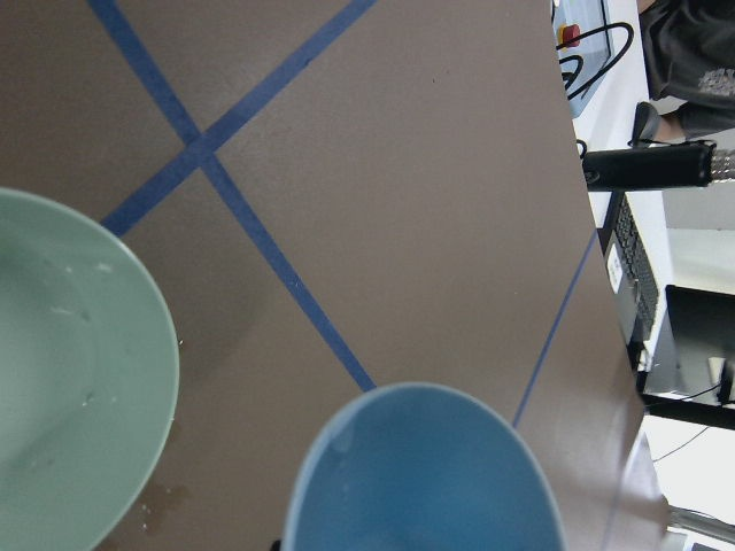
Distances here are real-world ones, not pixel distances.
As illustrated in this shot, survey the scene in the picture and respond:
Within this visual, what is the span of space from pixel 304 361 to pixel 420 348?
3.89 inches

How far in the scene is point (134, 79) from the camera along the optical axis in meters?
0.226

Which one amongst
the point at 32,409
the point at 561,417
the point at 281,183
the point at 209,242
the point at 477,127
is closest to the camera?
the point at 32,409

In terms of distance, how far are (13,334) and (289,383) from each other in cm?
13.1

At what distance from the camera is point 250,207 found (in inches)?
10.51

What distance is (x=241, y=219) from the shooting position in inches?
10.36

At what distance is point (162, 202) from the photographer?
23.4cm

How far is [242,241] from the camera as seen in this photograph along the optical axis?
263 mm

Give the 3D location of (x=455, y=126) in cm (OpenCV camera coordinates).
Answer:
(6.5, -10.9, 39.3)

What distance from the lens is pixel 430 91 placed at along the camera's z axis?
1.224 ft

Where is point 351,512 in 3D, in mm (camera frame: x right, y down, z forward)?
(-5, 72, 158)

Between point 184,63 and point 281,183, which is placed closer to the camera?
point 184,63

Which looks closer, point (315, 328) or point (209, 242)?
point (209, 242)

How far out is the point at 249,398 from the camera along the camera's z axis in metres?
0.265

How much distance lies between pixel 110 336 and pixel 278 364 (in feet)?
0.298

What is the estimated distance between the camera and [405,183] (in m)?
0.352

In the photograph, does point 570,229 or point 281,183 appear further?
point 570,229

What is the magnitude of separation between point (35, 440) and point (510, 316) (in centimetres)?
34.6

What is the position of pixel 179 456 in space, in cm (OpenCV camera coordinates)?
(-8.5, 8.2, 23.9)

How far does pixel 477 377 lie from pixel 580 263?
212mm

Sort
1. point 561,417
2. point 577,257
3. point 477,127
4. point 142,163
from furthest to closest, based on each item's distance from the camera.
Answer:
point 577,257 → point 561,417 → point 477,127 → point 142,163

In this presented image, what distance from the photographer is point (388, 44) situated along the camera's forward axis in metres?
0.342

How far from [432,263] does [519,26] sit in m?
0.246
